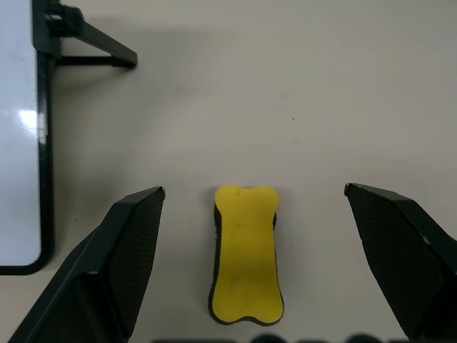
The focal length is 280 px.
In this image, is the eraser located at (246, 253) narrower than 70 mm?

yes

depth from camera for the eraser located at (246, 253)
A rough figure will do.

14 cm

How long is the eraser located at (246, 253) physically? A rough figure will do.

6 cm

